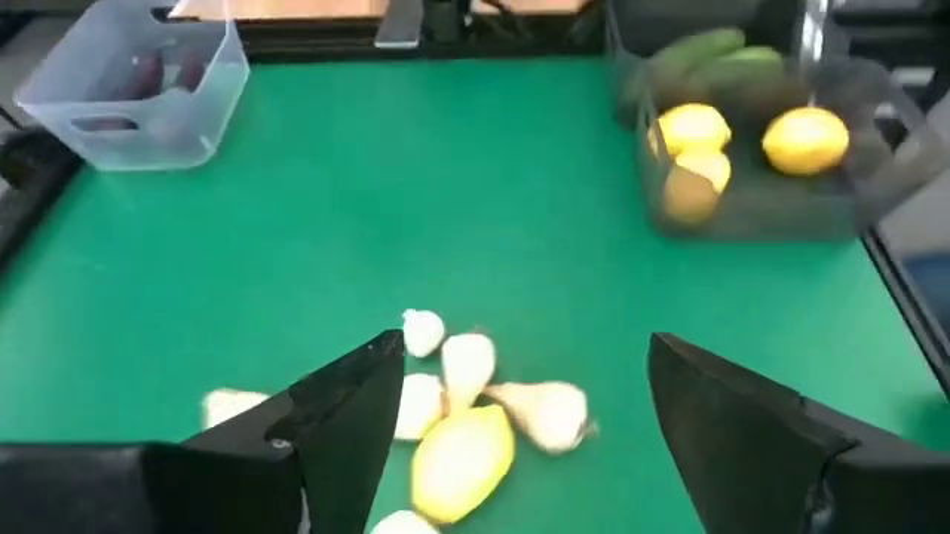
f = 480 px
1. How much lateral travel brings the tool tip in line with the lemon at (x=463, y=457)? Reply in plain English.
Just about 19 millimetres to the left.
2. After a 210 millimetres push forward along its pointing axis, is the end effector still shy of the lemon at (x=463, y=457)? True or false?
false
3. What left-right shift would put the TCP in line with the dark-tinted bin at (x=772, y=208)? Reply in plain English.
Close to 216 millimetres to the right.
4. Please estimate how far the dark-tinted bin at (x=772, y=208) lies ahead of the gripper tips along its pointing axis. Reply in plain English.
Roughly 267 millimetres.
5. What vertical correction in the tool frame aligns the tool tip with the lemon at (x=463, y=457)? Reply in plain English.
Around 140 millimetres down, I think.
